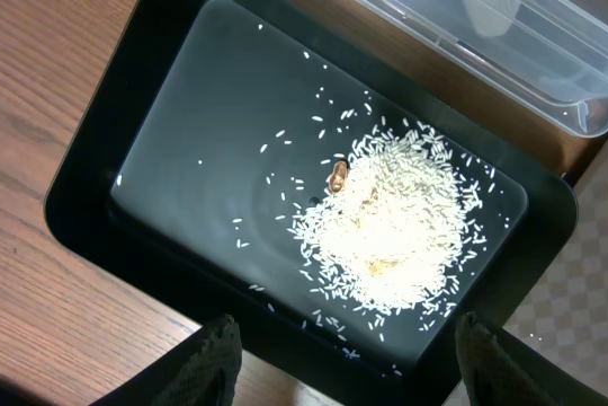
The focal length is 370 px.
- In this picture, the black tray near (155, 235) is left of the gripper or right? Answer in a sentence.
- To line up with the black tray near (155, 235), the gripper must shift left.
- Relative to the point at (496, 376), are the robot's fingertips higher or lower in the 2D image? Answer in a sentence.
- In the 2D image, the robot's fingertips appear higher than the point at (496, 376).
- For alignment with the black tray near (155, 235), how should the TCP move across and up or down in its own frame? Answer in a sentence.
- The in-plane displacement from the gripper axis to the black tray near (155, 235) amounts to 13.2 centimeters left and 5.9 centimeters down.
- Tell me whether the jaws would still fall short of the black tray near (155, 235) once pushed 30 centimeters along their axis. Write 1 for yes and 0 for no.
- 0
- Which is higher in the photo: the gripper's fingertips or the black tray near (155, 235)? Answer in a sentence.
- In the photo, the black tray near (155, 235) appears higher than the gripper's fingertips.
